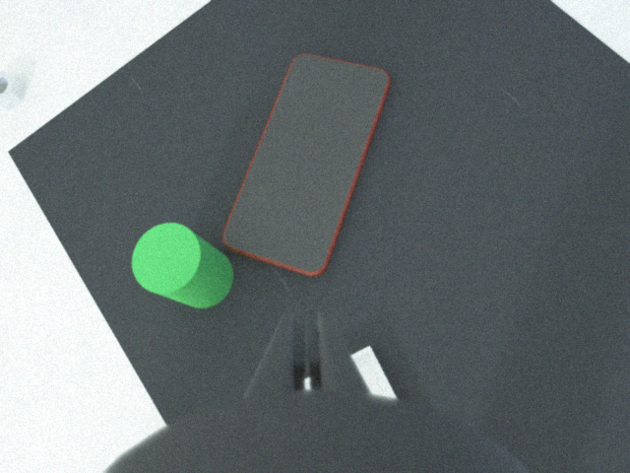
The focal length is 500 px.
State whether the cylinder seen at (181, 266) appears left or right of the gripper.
Left
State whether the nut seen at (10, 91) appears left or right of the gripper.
Left
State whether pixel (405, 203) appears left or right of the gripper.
Right
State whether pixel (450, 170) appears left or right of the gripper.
Right
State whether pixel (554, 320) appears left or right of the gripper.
Right
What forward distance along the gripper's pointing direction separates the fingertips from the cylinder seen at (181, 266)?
Around 16.5 centimeters
